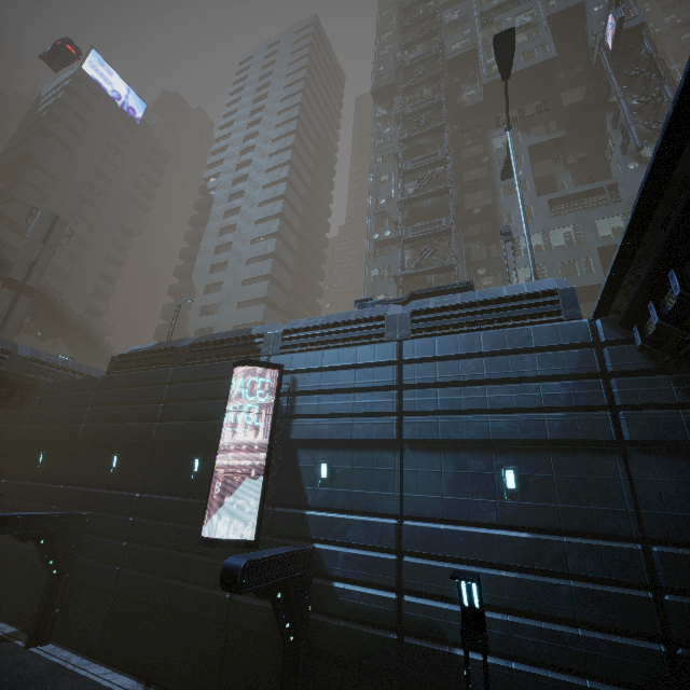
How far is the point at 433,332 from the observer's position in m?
12.8

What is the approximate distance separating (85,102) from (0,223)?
990 inches

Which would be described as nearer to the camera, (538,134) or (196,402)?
(196,402)

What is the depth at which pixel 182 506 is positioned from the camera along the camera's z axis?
46.3ft

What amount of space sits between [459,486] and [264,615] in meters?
7.53

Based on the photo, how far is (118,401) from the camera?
730 inches

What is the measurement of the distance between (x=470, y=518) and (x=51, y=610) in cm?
1780

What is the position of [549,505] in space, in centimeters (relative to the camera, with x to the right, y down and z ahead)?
(550, 431, 929)

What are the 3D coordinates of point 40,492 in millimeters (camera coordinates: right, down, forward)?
(-16235, 7845, 18391)

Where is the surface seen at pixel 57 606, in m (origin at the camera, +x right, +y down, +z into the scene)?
(-12.20, 11.10, 14.65)

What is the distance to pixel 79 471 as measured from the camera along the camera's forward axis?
18016mm

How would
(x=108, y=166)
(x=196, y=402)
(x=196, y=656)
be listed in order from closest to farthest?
1. (x=196, y=656)
2. (x=196, y=402)
3. (x=108, y=166)

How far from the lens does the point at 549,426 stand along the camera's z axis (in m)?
9.80

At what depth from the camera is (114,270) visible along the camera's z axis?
54.3 meters

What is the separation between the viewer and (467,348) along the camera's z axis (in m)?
11.6

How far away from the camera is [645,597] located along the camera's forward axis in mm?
7773

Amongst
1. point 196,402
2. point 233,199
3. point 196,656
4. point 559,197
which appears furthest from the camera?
point 233,199

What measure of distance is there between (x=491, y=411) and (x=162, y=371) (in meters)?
15.8

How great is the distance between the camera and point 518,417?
10211mm

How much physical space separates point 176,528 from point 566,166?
38.5 meters

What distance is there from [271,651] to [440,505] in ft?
23.2

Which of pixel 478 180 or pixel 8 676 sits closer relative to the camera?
pixel 8 676

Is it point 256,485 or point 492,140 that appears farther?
point 492,140
